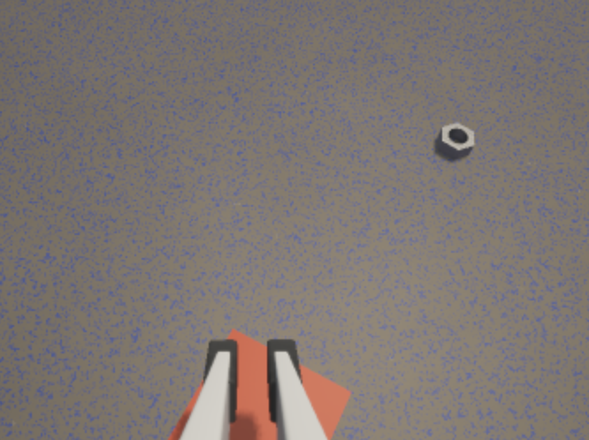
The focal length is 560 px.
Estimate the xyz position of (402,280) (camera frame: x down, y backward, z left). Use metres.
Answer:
(0.027, -0.259, -0.048)

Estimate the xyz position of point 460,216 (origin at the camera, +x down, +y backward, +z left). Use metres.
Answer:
(-0.002, -0.280, -0.080)

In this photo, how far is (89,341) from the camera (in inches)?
9.05

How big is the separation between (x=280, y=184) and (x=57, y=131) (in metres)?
0.12

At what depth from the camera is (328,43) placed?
0.34 metres

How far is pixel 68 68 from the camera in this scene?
1.018 ft

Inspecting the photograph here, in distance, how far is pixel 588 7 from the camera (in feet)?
1.22

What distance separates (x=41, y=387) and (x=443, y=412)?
0.16 meters

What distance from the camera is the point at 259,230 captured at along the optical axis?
0.27 metres

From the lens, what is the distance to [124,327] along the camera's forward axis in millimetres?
235

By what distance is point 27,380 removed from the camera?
0.719 feet

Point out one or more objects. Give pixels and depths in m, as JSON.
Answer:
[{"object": "nut", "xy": [457, 135], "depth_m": 0.303}]

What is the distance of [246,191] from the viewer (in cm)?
27.7
